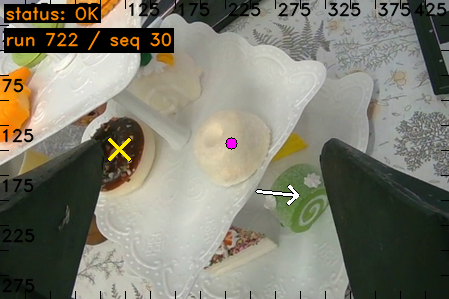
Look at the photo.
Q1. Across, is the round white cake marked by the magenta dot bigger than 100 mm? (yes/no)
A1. No.

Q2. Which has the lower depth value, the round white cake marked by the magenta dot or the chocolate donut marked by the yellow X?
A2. The round white cake.

